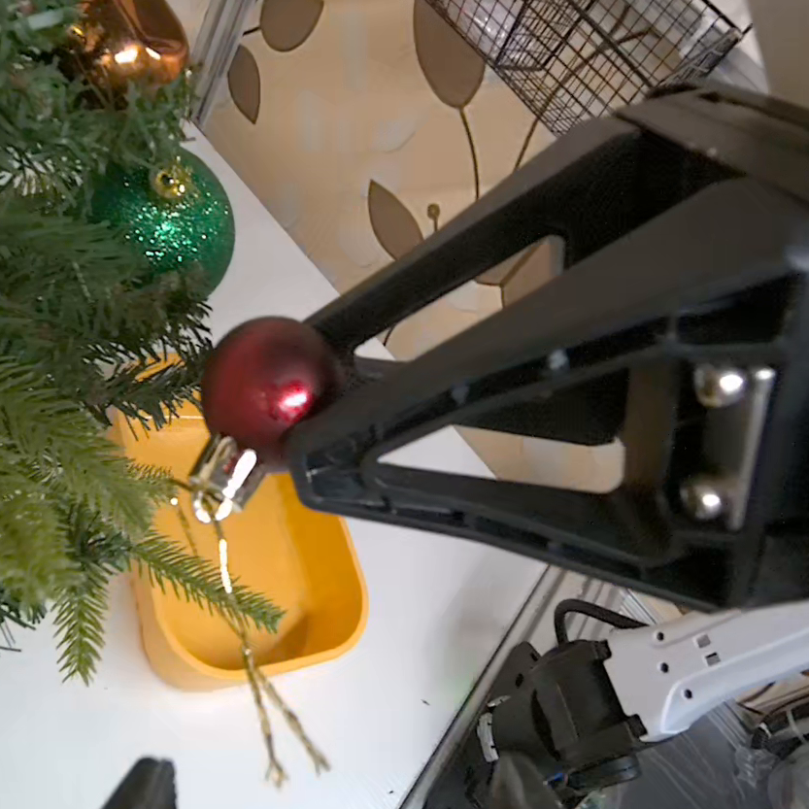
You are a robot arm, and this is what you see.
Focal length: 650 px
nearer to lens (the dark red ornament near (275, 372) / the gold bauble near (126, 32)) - the dark red ornament
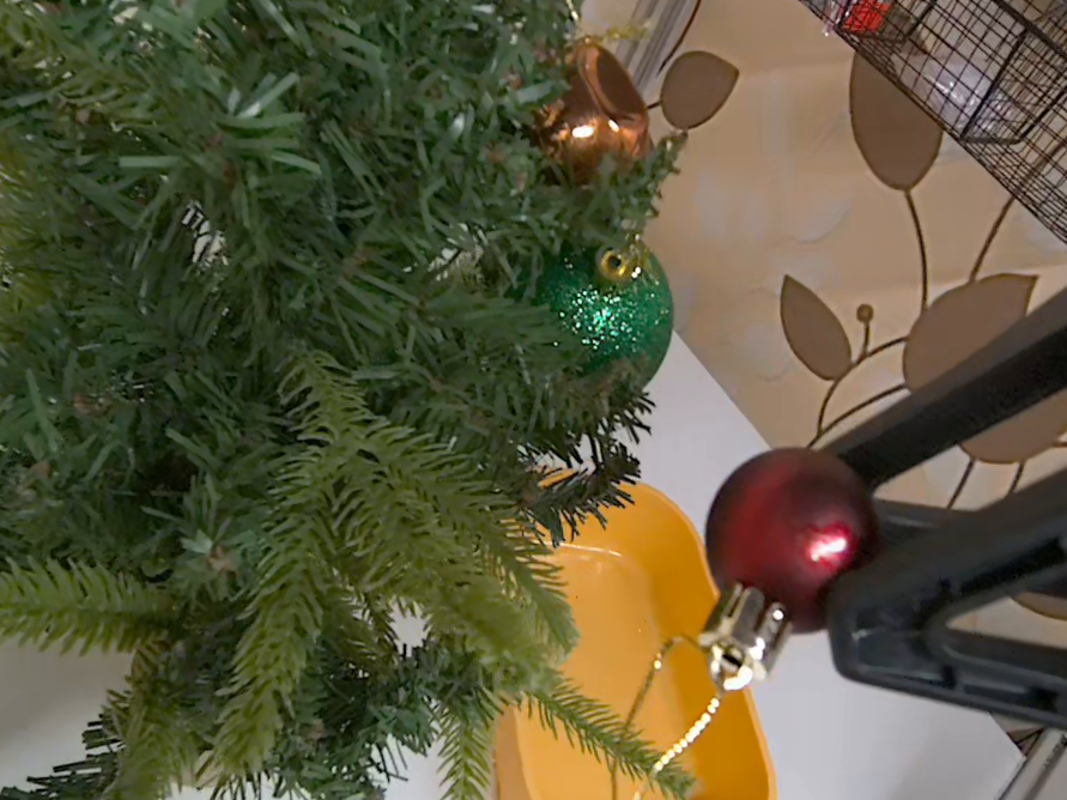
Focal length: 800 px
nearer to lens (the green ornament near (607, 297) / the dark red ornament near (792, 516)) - the dark red ornament
